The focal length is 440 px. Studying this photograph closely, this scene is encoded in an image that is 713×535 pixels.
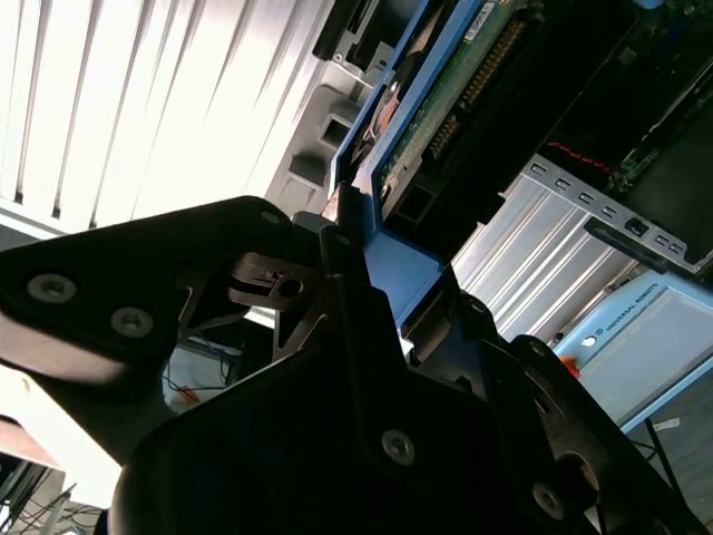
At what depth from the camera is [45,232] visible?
0.505 metres

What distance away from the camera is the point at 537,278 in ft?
1.808

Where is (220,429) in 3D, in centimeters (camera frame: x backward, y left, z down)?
(-6.2, 1.9, 2.3)

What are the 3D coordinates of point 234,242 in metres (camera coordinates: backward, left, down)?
(-0.096, 0.026, -0.005)

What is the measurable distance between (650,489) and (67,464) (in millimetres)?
109

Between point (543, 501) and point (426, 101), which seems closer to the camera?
point (543, 501)

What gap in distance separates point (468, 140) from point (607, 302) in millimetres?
495

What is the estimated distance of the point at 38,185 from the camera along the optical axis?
474mm

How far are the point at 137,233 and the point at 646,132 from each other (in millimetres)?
416

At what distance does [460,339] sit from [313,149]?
375 mm

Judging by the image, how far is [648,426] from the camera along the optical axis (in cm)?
186.5

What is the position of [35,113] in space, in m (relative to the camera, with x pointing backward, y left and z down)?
(-0.434, 0.318, -0.151)

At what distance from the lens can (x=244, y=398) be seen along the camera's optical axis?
6.8cm

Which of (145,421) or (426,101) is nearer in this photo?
(145,421)

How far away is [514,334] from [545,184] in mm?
346

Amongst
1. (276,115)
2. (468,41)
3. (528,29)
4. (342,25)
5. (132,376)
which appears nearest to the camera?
(132,376)

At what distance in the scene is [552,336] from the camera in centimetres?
60.2

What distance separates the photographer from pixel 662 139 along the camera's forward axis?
0.441 metres

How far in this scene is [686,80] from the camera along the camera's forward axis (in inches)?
13.73

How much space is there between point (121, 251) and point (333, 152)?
15.49 inches

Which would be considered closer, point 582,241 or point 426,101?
point 426,101

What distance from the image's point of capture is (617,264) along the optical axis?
0.542 m

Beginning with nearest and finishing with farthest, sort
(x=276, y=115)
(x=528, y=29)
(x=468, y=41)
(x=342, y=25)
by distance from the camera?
(x=528, y=29) → (x=468, y=41) → (x=342, y=25) → (x=276, y=115)
